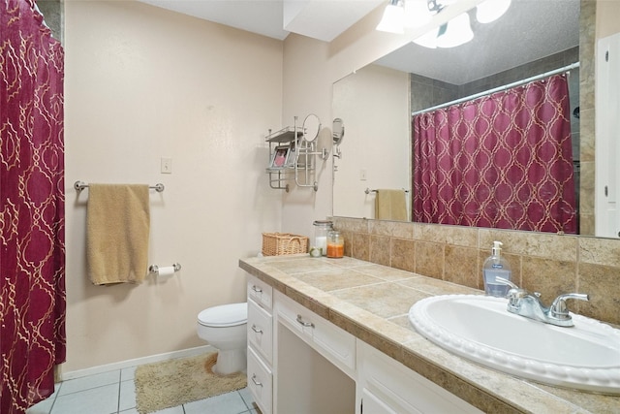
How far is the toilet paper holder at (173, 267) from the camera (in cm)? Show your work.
Opposite edges: (148, 270), (181, 267)
Physical size ≈ 22.4 cm
Apparent size = √((181 − 148)² + (270 − 267)²) = 33 px
Focal length ≈ 310 px
Distance = focal length × physical size ÷ apparent size = 310 × 22.4 ÷ 33 = 210.4 cm
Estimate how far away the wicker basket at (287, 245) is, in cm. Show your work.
Opposite edges: (261, 244), (308, 244)
Physical size ≈ 31.4 cm
Apparent size = 308 − 261 = 47 px
Distance = focal length × physical size ÷ apparent size = 310 × 31.4 ÷ 47 = 207.1 cm
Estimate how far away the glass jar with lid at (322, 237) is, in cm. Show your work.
Opposite edges: (324, 220), (321, 255)
Physical size ≈ 22.4 cm
Apparent size = √((324 − 321)² + (255 − 220)²) = 35 px
Distance = focal length × physical size ÷ apparent size = 310 × 22.4 ÷ 35 = 198.4 cm
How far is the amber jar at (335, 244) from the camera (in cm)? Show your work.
Opposite edges: (335, 230), (335, 258)
Physical size ≈ 15.9 cm
Apparent size = 258 − 230 = 28 px
Distance = focal length × physical size ÷ apparent size = 310 × 15.9 ÷ 28 = 176.0 cm
